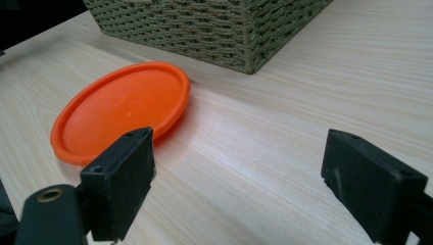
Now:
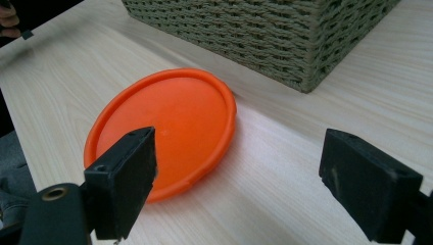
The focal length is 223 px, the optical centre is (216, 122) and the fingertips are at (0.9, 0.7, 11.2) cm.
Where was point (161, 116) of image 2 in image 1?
[127, 102]
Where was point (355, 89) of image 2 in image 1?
[289, 68]
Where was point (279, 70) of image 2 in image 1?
[227, 57]
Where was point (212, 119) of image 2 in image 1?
[171, 98]
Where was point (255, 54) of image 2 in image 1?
[208, 47]
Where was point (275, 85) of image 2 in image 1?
[226, 71]
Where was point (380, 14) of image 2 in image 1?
[306, 16]
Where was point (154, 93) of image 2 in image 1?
[121, 85]
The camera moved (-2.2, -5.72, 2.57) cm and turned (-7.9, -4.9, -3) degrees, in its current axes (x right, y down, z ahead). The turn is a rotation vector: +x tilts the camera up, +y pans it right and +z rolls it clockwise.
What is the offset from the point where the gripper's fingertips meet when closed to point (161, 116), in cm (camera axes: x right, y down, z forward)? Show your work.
In image 1: (127, 102)
Lens distortion: small
Corrected for the turn = (127, 102) rotated by (7.9, 4.9, 3) degrees = (149, 67)
Parallax in y = 67 - 116 = -49 px
Pixels from centre = 67 - 122 = -55 px
Depth = (focal length × move down - pixels from centre × move ahead) / parallax = (223 × (-5.72) - (-55) × 2.57) / (-49) = (-1275.56 - (-141.35)) / (-49) = -1134.21 / (-49) = 23.1 cm
Right of the camera = (x - centre x) × depth / focal length = (161 - 216) × 23.1 / 223 = -5.7 cm
Down from the camera = (y - centre y) × depth / focal length = (116 - 122) × 23.1 / 223 = -0.6 cm
Offset = (right, down, depth) - fingertips = (-5.7, -0.6, 23.1) - (0.9, 0.7, 11.2) = (-6.6, -1.3, 11.9) cm
Between the fingers? no
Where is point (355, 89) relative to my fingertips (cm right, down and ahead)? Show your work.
In image 1: (289, 68)
Lens distortion: small
Corrected for the turn = (289, 68) rotated by (7.9, 4.9, 3) degrees = (318, 36)
Parallax in y = 36 - 89 = -53 px
Pixels from centre = 36 - 122 = -86 px
Depth = (focal length × move down - pixels from centre × move ahead) / parallax = (223 × (-5.72) - (-86) × 2.57) / (-53) = (-1275.56 - (-221.02)) / (-53) = -1054.54 / (-53) = 19.9 cm
Right of the camera ≈ 12.6 cm
Down from the camera ≈ -3.0 cm
Offset = (right, down, depth) - fingertips = (12.6, -3.0, 19.9) - (0.9, 0.7, 11.2) = (11.7, -3.7, 8.7) cm
Between the fingers? no
